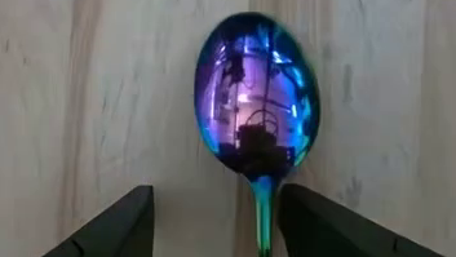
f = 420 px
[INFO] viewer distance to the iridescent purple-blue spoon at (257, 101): 3.7 inches
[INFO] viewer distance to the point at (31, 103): 4.2 inches
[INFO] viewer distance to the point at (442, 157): 4.5 inches
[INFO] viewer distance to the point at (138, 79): 4.2 inches
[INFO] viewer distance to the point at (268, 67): 3.7 inches
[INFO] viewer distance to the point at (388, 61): 4.5 inches
